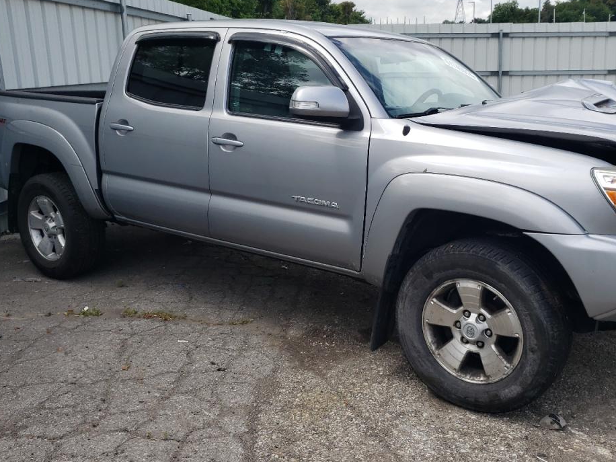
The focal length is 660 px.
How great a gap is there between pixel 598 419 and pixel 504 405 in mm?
507

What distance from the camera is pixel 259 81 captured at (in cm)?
399

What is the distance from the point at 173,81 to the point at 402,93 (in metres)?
1.63

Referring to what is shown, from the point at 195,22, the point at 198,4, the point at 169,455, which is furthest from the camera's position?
the point at 198,4

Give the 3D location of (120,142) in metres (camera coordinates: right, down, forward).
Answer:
(-1.29, -0.61, 4.58)

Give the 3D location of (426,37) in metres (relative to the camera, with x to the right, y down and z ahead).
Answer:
(3.15, -5.15, 17.17)

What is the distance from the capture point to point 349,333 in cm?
420

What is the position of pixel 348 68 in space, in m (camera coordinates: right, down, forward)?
(0.22, -0.90, 3.58)

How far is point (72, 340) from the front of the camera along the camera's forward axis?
13.7 ft

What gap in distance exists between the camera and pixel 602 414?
10.4 feet

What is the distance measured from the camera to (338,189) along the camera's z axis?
352 centimetres

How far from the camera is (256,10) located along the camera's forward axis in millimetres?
35288

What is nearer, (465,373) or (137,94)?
(465,373)

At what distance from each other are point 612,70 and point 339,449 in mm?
16960

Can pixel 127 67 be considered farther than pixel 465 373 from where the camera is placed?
Yes

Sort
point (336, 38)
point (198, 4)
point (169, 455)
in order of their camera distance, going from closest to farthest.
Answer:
point (169, 455)
point (336, 38)
point (198, 4)

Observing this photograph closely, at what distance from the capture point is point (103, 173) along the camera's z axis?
4.76 m

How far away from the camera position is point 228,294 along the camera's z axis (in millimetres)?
4931

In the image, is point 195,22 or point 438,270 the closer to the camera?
point 438,270

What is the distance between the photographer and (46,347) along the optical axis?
410 centimetres

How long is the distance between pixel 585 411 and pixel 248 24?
9.75ft

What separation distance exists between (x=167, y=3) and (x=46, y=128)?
6.44 m

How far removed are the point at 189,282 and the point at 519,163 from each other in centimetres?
307
